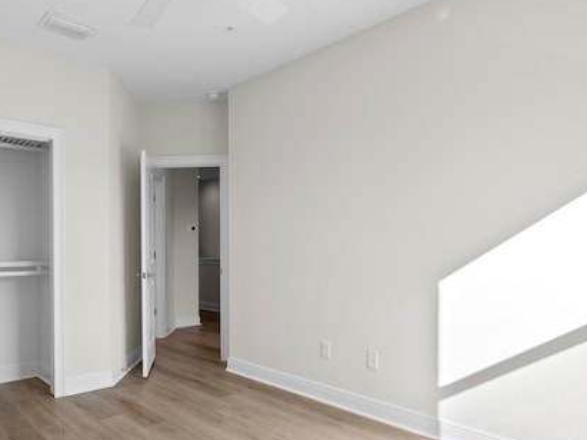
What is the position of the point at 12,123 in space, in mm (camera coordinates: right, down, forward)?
(-2150, -740, 3139)

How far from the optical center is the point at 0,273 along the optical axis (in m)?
3.36

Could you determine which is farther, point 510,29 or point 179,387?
point 179,387

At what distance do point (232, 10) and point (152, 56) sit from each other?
96cm

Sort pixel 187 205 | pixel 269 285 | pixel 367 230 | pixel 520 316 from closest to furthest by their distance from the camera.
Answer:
1. pixel 520 316
2. pixel 367 230
3. pixel 269 285
4. pixel 187 205

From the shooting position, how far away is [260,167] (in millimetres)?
4029

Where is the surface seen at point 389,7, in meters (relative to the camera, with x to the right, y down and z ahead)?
(0.60, -1.37, 3.02)

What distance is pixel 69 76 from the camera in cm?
348

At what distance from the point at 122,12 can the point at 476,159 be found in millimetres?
2419

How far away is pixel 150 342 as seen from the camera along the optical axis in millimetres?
4123

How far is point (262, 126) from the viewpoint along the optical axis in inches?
158

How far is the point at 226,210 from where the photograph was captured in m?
4.47

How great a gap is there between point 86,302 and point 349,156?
2.45 metres

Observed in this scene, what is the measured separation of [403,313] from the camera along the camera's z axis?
9.96 ft

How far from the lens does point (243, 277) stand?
414 cm

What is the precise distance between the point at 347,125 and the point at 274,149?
77 centimetres

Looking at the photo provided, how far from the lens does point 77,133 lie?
11.5 ft

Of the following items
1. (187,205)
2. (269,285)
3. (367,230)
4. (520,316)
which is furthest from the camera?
(187,205)

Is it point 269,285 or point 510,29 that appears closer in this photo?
point 510,29

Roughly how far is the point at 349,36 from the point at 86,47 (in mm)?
2018

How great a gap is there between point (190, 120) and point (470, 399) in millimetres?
3585

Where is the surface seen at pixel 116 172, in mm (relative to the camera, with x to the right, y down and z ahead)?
(-1615, -436, 3837)
